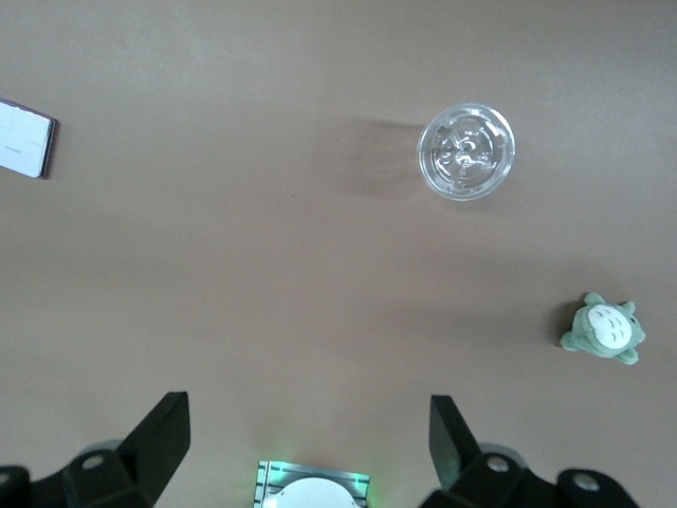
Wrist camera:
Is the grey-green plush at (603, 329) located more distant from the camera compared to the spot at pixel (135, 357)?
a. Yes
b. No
b
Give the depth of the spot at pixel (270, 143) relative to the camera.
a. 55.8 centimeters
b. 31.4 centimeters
a
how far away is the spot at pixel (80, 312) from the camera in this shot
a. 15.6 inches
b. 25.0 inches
b
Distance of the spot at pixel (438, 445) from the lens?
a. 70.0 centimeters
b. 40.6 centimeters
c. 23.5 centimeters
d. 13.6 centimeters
d
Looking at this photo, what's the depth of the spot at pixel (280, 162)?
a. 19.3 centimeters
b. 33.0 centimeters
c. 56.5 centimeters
c
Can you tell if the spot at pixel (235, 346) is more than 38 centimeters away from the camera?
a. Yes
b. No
a
